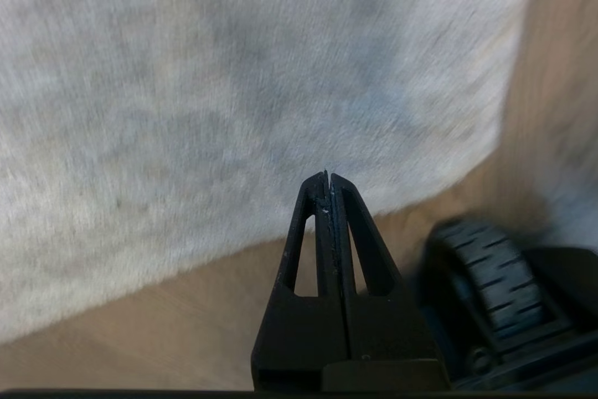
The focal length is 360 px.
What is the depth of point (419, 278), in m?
0.463
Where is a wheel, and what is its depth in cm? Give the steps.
Position in the image: (501, 277)
Opposite edges: (457, 291), (521, 255)
Size in pixels = √((521 - 457)² + (291 - 255)²) = 73 px
Real size ≈ 7.2 cm
Distance = focal length · real size / size in pixels = 360 · 7.2 / 73 = 35.5 cm
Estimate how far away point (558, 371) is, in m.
0.312
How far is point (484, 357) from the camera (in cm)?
34.0
